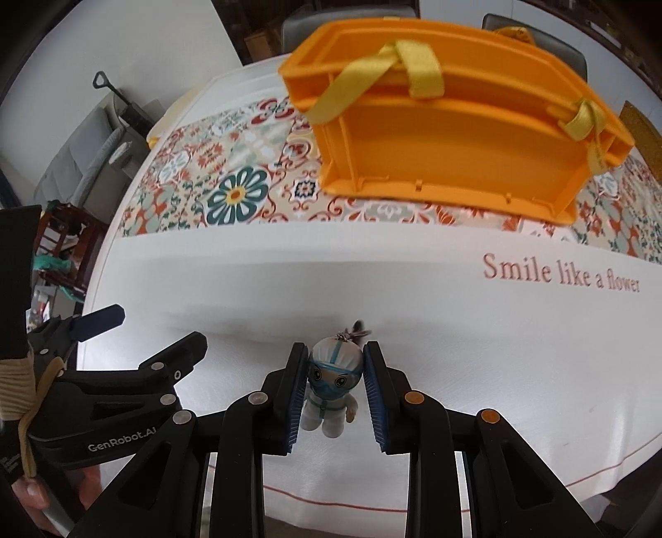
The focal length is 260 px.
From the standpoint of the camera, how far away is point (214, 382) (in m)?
0.213

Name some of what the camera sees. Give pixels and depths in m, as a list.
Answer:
- small white figurine keychain [333, 385]: 0.101 m
- orange organizer basket [450, 140]: 0.163 m

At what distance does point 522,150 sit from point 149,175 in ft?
1.889

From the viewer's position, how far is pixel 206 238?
273 mm

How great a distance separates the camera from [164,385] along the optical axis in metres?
0.091

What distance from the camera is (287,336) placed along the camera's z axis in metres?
0.216

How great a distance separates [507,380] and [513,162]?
0.185m

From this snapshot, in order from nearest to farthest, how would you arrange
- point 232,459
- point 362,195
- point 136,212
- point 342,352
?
point 232,459 < point 342,352 < point 362,195 < point 136,212

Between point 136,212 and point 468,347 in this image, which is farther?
point 136,212

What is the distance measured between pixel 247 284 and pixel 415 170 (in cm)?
19.3

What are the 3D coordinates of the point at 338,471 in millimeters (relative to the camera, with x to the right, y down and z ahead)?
(3, 152, 169)

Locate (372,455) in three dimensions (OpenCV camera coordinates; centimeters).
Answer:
(3.0, 13.5, 17.0)

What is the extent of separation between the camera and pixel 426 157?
7.45 inches

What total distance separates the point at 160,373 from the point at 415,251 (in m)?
0.211

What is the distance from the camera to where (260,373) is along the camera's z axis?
0.685 feet

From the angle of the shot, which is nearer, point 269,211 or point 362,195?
point 362,195

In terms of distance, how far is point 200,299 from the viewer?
24.6 centimetres

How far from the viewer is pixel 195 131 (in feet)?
1.274
